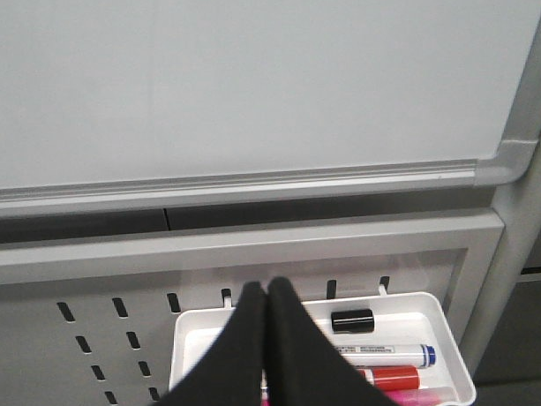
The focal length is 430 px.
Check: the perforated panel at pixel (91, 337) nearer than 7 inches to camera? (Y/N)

N

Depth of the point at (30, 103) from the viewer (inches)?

8.5

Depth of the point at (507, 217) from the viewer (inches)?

11.3

